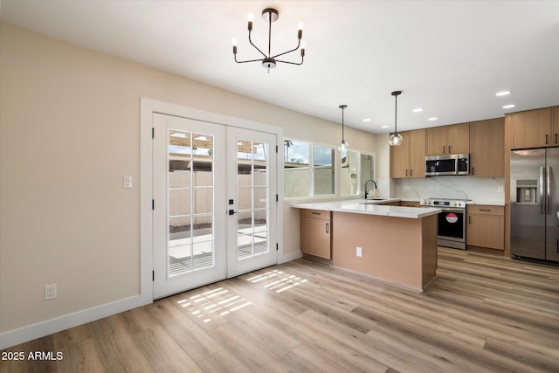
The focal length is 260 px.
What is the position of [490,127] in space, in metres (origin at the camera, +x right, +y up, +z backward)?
(3.89, 1.08, -4.87)

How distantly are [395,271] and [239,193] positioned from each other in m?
2.20

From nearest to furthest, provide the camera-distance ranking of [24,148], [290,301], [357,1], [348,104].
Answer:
[357,1]
[24,148]
[290,301]
[348,104]

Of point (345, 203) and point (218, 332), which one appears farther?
point (345, 203)

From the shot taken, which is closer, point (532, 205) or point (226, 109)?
point (226, 109)

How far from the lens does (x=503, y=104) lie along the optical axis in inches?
156

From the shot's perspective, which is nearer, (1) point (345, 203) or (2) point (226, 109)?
(2) point (226, 109)

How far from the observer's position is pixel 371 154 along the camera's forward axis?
623cm

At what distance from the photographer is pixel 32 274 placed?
2139 mm

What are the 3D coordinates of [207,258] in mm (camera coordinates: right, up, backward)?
(-886, -881, -3244)

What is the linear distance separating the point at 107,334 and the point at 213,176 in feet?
6.05

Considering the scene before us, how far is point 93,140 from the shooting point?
243cm

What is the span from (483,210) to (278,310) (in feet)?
14.2

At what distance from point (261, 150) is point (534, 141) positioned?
4.32 m

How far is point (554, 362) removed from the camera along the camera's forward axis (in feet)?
6.04

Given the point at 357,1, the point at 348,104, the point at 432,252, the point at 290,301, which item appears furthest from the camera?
the point at 348,104

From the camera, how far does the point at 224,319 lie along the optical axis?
2.45 m

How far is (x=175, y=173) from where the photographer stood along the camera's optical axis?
298cm

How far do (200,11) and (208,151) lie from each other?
1.60 meters

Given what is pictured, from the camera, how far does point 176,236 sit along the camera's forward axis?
298cm

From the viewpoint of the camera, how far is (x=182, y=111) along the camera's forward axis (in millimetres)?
3020

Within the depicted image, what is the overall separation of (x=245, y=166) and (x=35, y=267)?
91.7 inches

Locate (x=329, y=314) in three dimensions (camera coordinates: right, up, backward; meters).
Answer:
(0.48, -1.23, -2.52)
